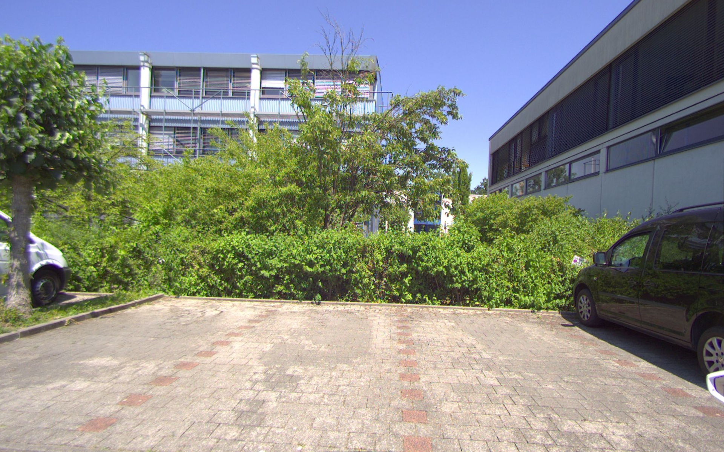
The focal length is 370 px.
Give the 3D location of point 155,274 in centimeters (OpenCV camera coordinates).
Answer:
(-453, 95, 807)

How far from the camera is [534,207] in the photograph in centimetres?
1450

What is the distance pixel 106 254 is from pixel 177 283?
1.69 m

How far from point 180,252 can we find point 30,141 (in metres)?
3.62

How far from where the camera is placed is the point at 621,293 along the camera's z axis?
5.28m

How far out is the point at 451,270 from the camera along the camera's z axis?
7313mm

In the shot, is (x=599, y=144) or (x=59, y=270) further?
(x=599, y=144)

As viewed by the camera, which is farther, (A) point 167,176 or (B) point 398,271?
(A) point 167,176

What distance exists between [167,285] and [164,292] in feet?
0.99

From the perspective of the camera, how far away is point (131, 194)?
33.9 ft

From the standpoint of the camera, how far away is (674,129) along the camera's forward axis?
12846 mm

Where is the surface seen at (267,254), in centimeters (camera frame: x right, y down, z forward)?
(-201, 51, 769)

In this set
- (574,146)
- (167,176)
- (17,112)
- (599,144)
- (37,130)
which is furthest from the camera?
(574,146)

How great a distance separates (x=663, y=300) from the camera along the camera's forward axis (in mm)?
4419

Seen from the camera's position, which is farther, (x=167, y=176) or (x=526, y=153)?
(x=526, y=153)

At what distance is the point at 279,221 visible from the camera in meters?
8.45

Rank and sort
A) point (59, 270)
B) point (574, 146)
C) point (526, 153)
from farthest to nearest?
point (526, 153)
point (574, 146)
point (59, 270)

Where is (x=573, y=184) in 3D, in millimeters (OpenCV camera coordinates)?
(9339, -1891, 16629)

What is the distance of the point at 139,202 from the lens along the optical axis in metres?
9.25

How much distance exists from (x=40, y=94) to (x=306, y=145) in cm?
548

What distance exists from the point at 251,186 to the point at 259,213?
617 millimetres

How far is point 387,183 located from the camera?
396 inches

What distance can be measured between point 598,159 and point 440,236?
412 inches
